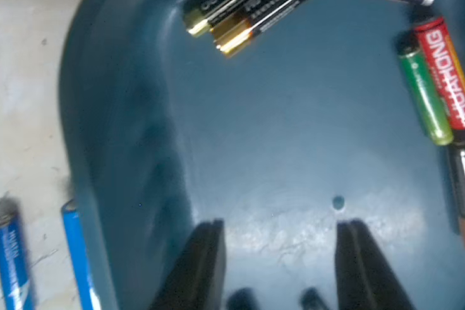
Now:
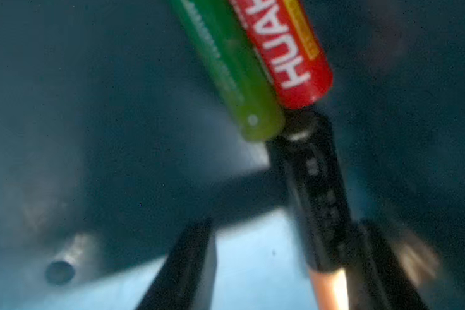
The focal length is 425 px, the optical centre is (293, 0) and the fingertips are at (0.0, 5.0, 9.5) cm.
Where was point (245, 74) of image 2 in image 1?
[437, 110]
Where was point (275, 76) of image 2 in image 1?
[451, 112]
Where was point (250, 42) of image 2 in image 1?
[441, 95]
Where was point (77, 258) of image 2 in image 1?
[347, 195]
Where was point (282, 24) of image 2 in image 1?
[458, 87]
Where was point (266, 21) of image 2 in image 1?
[451, 85]
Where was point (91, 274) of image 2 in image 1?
[352, 205]
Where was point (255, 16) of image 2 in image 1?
[447, 83]
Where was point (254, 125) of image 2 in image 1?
[439, 136]
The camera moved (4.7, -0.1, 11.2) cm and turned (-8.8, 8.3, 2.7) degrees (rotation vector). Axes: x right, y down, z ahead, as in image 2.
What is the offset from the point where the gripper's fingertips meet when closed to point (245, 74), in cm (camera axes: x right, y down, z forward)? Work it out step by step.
Same point in image 1: (437, 110)
Lens distortion: small
With the camera's turn undone = (437, 110) rotated by (8.8, -8.3, -2.7) degrees = (371, 35)
Disparity in x = 371 - 245 = 126 px
Pixels from centre = 371 - 293 = 78 px
Depth = (focal length * move right - pixels from centre * move ahead) / disparity = (425 * 4.7 - 78 * 11.2) / 126 = (1997.5 - 873.6) / 126 = 1123.9 / 126 = 8.9 cm
Right of the camera = (x - centre x) * depth / focal length = (245 - 293) * 8.9 / 425 = -1.0 cm
Down from the camera = (y - centre y) * depth / focal length = (74 - 0) * 8.9 / 425 = 1.5 cm
Offset = (right, down, depth) - fingertips = (-1.0, 1.5, 8.9) - (0.0, 5.0, 9.5) = (-1.0, -3.5, -0.6) cm
Would closing now pinch that exact spot? no
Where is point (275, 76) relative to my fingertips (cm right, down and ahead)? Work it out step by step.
Same point in image 1: (451, 112)
Lens distortion: small
With the camera's turn undone = (451, 112) rotated by (8.8, -8.3, -2.7) degrees = (384, 36)
Disparity in x = 384 - 275 = 109 px
Pixels from centre = 384 - 293 = 91 px
Depth = (focal length * move right - pixels from centre * move ahead) / disparity = (425 * 4.7 - 91 * 11.2) / 109 = (1997.5 - 1019.2) / 109 = 978.3 / 109 = 9.0 cm
Right of the camera = (x - centre x) * depth / focal length = (275 - 293) * 9.0 / 425 = -0.4 cm
Down from the camera = (y - centre y) * depth / focal length = (76 - 0) * 9.0 / 425 = 1.6 cm
Offset = (right, down, depth) - fingertips = (-0.4, 1.6, 9.0) - (0.0, 5.0, 9.5) = (-0.4, -3.4, -0.5) cm
Would closing now pinch that exact spot? no
